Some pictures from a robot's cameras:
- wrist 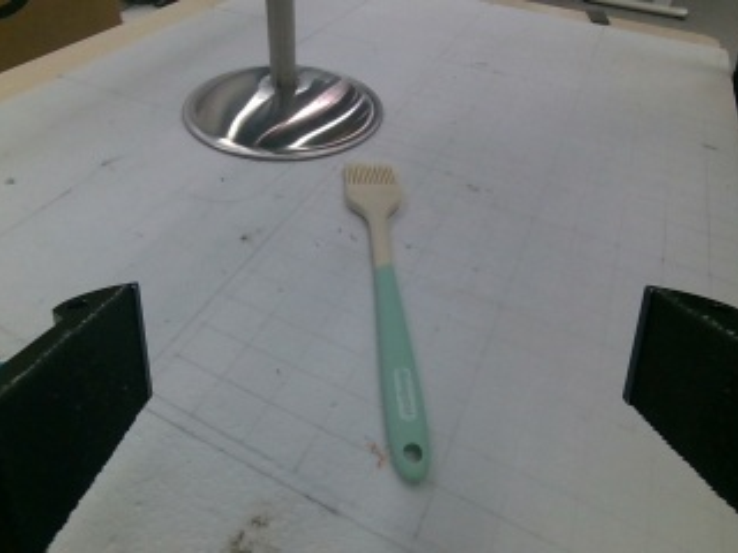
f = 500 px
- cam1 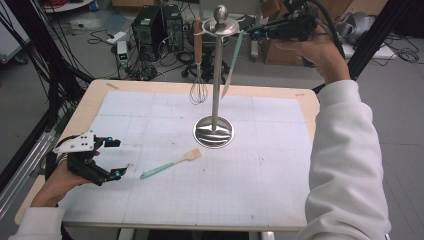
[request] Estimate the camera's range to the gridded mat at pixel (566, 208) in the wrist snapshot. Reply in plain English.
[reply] It's about 12.3 in away.
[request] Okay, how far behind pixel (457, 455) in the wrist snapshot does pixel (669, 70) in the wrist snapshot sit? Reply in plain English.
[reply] It's 11.4 in deeper.
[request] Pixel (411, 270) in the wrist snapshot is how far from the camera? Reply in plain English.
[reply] Roughly 10.3 in from the viewpoint.
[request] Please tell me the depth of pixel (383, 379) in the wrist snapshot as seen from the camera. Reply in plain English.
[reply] 8.2 in.
